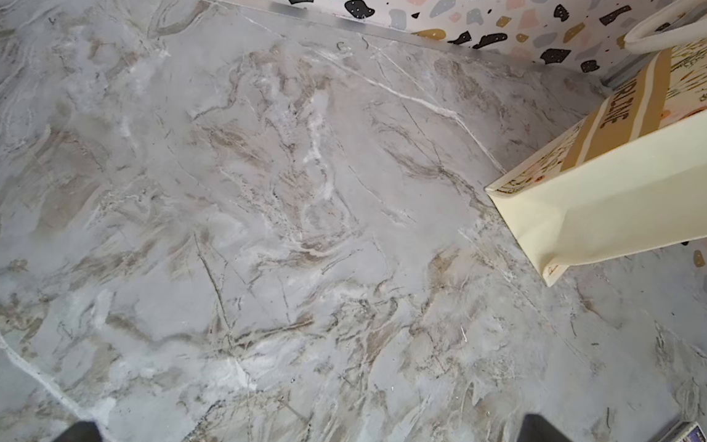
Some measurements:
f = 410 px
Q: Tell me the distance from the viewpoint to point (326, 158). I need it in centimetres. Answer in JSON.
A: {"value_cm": 47.4}
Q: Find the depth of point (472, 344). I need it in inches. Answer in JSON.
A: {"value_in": 18.8}
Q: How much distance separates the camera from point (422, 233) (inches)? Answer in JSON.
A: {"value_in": 19.7}
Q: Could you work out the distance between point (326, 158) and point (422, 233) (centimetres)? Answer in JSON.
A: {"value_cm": 14.0}
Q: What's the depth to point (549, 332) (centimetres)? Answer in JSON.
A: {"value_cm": 53.7}
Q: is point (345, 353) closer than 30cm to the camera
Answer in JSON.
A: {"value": false}
